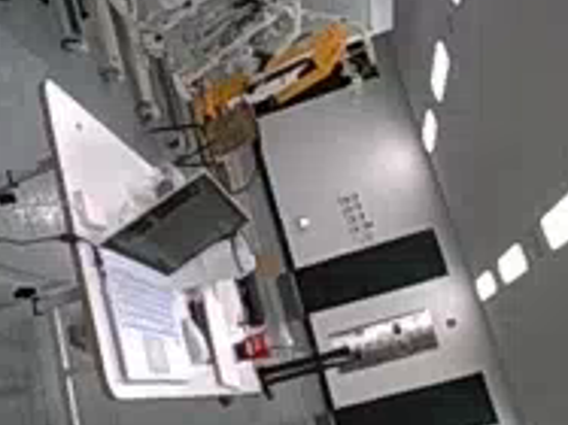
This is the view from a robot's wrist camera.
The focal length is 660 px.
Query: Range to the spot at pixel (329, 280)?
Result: 9.05 metres
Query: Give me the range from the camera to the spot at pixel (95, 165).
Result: 1.29 metres
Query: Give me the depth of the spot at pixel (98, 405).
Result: 2.56 metres
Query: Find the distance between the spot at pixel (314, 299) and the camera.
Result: 9.06 metres
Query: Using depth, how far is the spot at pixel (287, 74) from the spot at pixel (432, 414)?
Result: 5.26 metres
